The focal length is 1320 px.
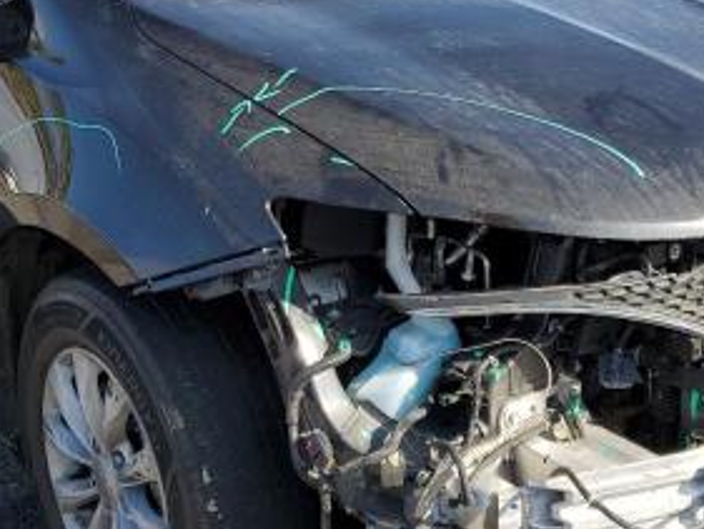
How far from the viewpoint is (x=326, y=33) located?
2524mm

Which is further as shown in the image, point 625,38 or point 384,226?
point 625,38

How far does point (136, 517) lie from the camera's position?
8.59ft

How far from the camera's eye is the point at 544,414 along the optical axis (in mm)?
2149

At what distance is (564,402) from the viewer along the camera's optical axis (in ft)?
7.12

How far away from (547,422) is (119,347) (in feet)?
2.65

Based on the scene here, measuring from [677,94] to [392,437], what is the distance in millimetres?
847

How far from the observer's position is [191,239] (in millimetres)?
2274

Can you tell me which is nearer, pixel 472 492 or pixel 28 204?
pixel 472 492

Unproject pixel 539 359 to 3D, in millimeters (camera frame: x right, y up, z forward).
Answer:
(305, -154, 2154)

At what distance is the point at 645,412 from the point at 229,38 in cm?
102

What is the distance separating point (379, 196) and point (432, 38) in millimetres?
542

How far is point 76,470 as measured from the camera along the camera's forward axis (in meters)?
2.81

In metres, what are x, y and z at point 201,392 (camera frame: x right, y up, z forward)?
(-0.26, -0.22, 2.34)

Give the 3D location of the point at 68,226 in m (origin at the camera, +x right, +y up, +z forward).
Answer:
(-0.54, 0.07, 2.54)

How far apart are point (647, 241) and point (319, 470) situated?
0.64 m

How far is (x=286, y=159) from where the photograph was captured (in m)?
2.23

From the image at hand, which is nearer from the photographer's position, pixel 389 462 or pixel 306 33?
pixel 389 462

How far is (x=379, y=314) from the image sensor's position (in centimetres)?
223

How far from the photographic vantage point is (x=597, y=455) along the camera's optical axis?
2133 mm

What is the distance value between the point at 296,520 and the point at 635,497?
63 centimetres
